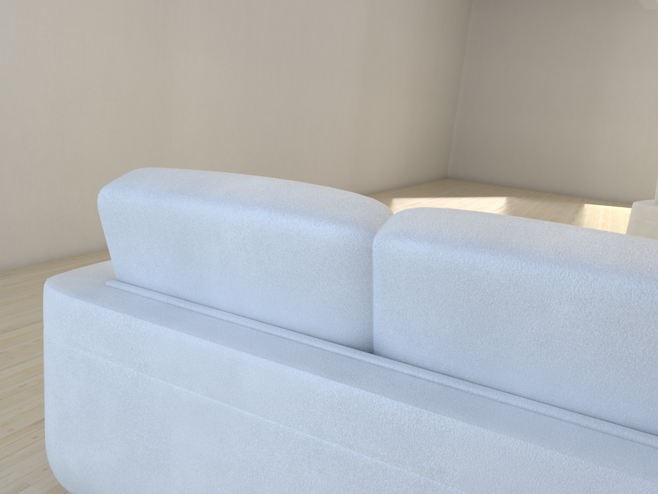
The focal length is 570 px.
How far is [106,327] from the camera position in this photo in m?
1.16

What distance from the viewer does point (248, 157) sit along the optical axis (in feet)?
16.2

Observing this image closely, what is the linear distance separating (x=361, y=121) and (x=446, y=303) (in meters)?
6.27

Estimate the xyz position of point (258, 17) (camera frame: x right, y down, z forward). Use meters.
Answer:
(-0.58, -1.89, 4.69)

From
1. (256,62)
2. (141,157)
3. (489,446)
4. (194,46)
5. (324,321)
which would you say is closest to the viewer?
(489,446)

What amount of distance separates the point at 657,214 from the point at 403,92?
4.60m

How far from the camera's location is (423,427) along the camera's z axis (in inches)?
34.7

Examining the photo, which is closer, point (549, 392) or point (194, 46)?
point (549, 392)

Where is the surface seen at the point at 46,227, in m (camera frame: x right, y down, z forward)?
(-1.62, -0.11, 3.26)

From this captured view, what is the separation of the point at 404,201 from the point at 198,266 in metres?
6.34

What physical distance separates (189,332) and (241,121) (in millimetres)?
3908

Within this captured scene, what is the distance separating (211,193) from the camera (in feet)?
3.64

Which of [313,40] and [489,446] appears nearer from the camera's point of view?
[489,446]

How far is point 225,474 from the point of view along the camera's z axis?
108 centimetres

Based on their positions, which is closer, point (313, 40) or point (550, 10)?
point (313, 40)

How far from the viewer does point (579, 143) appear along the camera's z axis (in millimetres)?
10141

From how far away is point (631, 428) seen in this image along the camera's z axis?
0.88m

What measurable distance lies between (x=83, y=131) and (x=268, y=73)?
6.68ft

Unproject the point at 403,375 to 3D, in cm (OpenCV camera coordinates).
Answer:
(13, 22, 98)

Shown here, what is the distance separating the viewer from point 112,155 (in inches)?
141

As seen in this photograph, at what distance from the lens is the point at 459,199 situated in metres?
8.13

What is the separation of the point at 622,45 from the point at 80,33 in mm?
9277

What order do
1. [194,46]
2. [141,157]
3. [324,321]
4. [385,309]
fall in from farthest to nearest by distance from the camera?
[194,46], [141,157], [324,321], [385,309]
